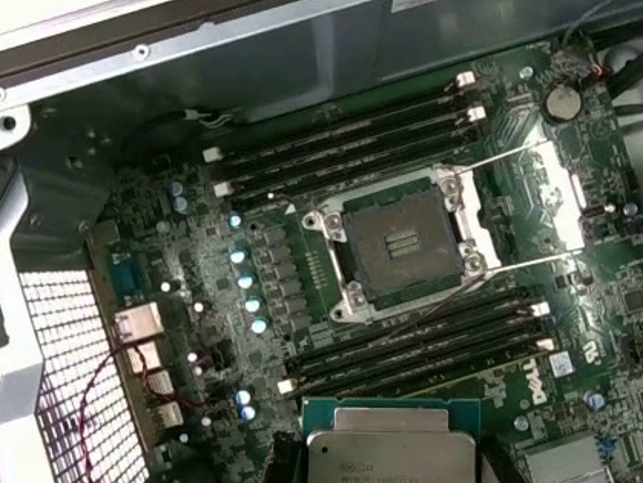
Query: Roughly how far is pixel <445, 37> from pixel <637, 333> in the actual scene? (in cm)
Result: 20 cm
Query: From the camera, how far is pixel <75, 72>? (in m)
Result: 0.21 m
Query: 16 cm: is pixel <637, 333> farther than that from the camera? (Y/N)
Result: Y
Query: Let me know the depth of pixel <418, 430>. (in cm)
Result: 15 cm
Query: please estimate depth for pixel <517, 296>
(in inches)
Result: 13 in
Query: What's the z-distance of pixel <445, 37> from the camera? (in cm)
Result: 31 cm
